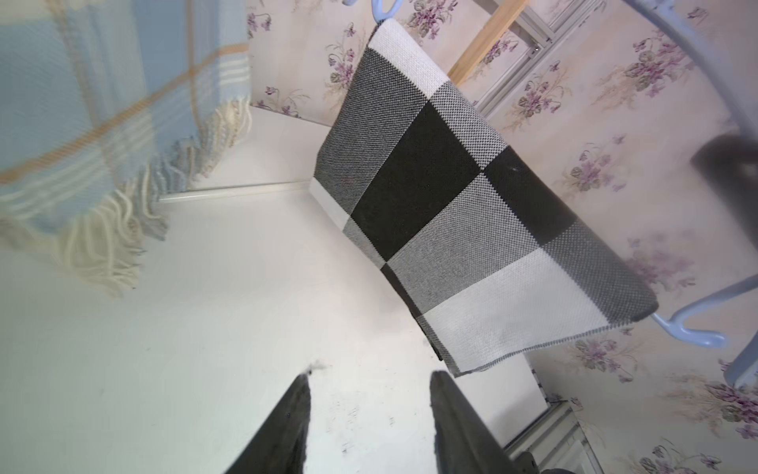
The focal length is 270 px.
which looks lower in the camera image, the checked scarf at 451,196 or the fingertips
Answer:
the fingertips
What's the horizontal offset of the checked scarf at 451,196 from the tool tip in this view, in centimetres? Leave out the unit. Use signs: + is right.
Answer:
6.7
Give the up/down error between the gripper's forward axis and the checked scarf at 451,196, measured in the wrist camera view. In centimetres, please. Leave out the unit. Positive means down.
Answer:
-1.1
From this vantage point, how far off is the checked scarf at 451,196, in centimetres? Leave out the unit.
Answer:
23.0
